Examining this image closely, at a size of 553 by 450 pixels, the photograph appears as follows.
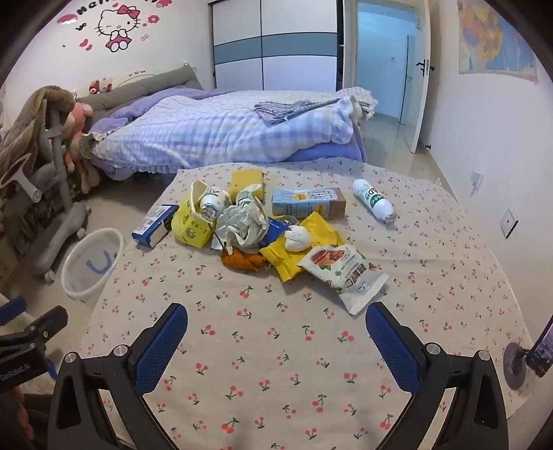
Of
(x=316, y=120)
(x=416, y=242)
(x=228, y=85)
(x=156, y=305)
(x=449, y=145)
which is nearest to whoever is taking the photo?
(x=156, y=305)

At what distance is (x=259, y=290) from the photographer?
0.255m

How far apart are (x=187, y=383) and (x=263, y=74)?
107.86 inches

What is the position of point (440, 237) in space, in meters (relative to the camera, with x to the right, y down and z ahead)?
(0.306, -0.012, 0.320)

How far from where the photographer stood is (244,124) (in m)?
0.532

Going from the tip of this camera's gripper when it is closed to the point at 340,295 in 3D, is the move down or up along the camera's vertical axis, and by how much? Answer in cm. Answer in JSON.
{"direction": "down", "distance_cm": 2.1}

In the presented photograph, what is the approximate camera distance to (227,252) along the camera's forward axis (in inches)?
11.04

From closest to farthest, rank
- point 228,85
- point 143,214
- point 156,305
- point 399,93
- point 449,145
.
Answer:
point 156,305 → point 143,214 → point 449,145 → point 228,85 → point 399,93

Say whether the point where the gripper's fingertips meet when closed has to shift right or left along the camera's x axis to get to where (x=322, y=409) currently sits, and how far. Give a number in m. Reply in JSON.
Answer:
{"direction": "right", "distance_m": 0.040}

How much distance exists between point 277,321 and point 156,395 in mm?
161

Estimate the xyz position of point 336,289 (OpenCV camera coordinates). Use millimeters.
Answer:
(65, 51, 231)

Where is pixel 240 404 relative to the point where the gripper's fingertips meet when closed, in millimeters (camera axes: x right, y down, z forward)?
(-37, 114, 29)

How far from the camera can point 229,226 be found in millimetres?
282

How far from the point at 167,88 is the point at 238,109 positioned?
170.5cm

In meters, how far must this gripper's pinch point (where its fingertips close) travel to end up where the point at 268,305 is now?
0.117

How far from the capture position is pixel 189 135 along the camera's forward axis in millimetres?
611

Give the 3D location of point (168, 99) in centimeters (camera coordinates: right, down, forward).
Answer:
(-78.1, -102.3, 111.3)

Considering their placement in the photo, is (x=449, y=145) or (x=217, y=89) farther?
(x=217, y=89)

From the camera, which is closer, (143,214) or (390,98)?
(143,214)

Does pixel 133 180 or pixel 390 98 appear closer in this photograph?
pixel 133 180

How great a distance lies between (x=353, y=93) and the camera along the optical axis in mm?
1297

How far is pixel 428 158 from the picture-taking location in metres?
1.523

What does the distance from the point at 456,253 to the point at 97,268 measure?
79.5 cm

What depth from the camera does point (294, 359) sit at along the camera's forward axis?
19.3 centimetres

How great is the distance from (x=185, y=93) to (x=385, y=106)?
128.76 inches

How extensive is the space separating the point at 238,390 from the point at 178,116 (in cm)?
93.0

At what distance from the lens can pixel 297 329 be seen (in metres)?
0.218
